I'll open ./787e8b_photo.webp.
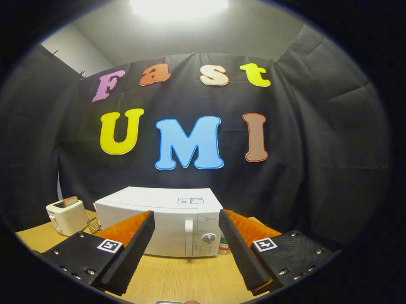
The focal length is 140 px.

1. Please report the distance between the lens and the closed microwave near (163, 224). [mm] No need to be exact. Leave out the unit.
307
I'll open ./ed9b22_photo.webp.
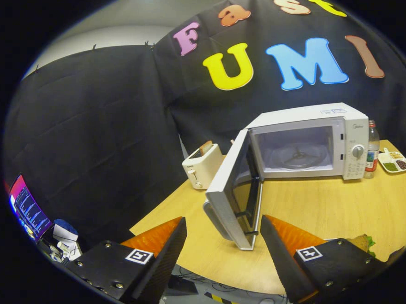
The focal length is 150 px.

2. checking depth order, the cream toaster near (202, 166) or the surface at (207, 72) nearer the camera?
cream toaster near (202, 166)
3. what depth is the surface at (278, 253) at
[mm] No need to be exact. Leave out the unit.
73
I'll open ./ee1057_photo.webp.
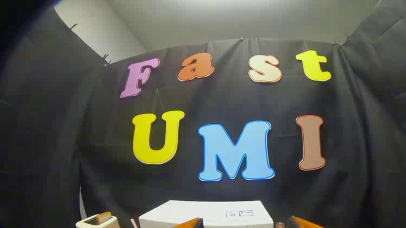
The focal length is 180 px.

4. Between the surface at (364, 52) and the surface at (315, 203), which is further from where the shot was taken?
surface at (364, 52)
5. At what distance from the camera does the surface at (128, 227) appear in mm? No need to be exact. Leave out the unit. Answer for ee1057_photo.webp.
735
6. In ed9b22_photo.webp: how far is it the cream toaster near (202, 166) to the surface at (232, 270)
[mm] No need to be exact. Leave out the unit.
443
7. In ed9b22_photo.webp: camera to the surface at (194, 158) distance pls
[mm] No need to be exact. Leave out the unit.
624
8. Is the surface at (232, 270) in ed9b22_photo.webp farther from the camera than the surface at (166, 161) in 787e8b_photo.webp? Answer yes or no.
no
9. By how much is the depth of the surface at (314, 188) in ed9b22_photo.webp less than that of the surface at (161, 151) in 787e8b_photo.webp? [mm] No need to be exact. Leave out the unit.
329
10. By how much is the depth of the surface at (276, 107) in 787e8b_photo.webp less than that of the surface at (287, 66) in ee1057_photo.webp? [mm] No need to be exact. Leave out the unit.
180
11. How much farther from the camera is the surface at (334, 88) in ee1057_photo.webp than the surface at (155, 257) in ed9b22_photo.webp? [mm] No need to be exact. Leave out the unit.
713
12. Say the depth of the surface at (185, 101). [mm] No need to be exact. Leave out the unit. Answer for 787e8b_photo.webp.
745
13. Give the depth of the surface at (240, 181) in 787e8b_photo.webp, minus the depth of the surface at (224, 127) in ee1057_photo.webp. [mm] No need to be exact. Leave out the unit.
-146
